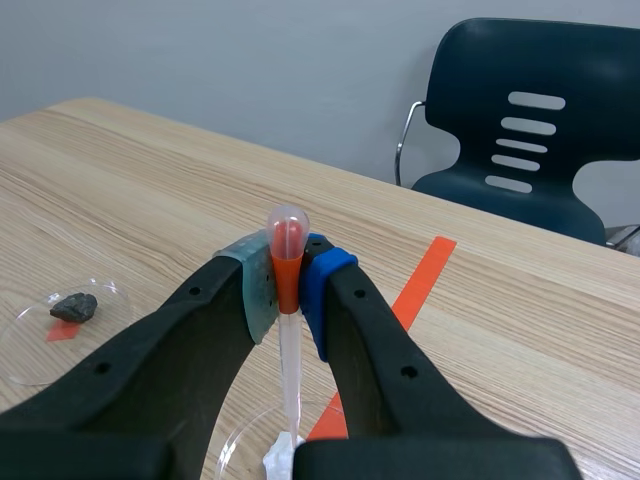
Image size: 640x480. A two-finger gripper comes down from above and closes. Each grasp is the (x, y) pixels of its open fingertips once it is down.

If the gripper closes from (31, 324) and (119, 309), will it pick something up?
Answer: Yes

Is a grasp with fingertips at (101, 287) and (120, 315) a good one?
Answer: No

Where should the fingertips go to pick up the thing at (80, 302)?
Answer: [[63, 295], [97, 339]]

